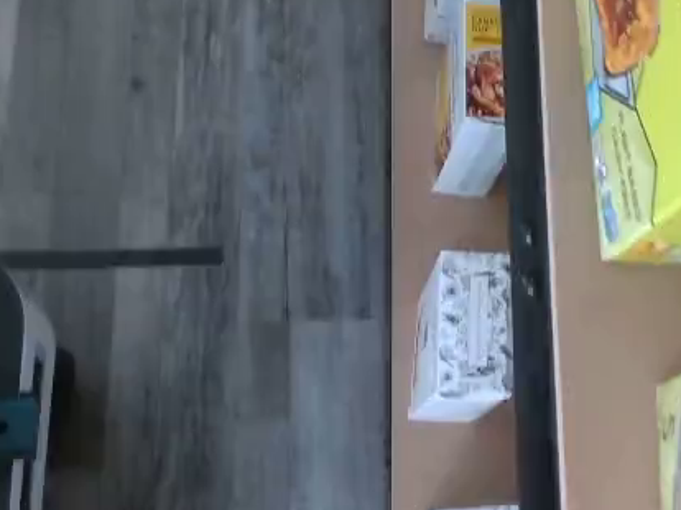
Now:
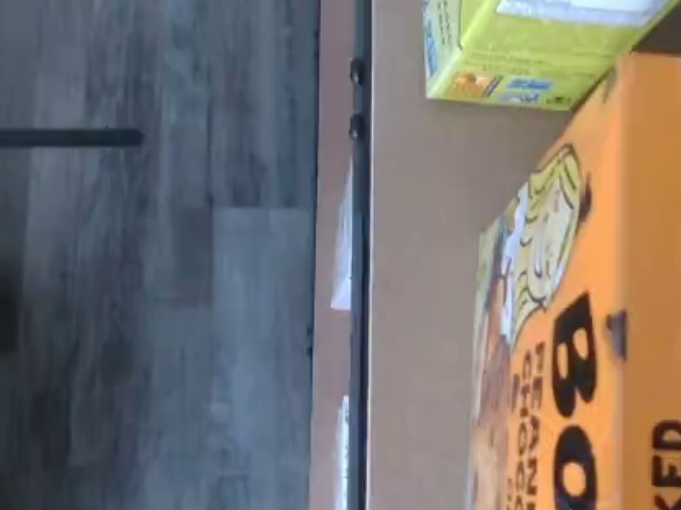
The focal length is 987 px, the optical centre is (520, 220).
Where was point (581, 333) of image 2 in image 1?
out of view
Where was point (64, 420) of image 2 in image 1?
out of view
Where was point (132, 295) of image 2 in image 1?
[213, 409]
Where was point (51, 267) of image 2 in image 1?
[136, 384]
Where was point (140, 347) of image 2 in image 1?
[221, 462]
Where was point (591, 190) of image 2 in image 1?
out of view
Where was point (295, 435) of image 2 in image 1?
out of view
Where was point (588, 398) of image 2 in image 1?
out of view
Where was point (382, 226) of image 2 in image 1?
[569, 380]
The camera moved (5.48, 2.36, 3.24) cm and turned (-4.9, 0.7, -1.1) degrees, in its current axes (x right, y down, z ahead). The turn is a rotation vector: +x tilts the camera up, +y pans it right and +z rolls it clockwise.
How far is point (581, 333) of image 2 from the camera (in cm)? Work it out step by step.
In image 1: out of view, so can't triangulate
Estimated depth ≈ 17.6 cm
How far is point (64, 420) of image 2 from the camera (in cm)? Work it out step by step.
In image 1: out of view, so can't triangulate
Estimated depth ≈ 92.5 cm
